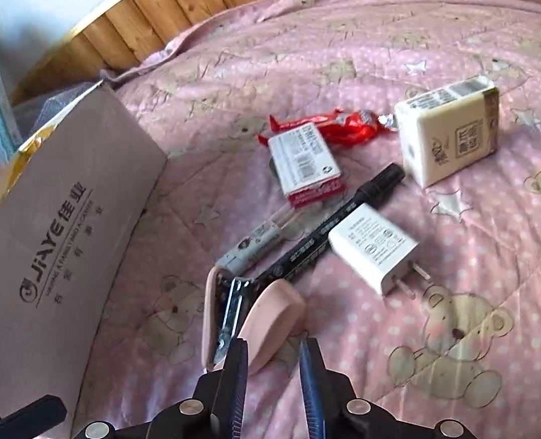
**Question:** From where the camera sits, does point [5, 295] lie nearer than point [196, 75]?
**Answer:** yes

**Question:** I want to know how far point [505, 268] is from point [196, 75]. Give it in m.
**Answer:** around 0.487 metres

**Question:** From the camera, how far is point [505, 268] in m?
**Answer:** around 0.132 metres

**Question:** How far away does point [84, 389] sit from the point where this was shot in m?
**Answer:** around 0.188 metres

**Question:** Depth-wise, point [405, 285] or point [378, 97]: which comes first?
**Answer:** point [405, 285]

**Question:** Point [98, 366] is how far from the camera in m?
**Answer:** around 0.197 metres

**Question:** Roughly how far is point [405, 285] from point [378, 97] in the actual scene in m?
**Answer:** around 0.183 metres

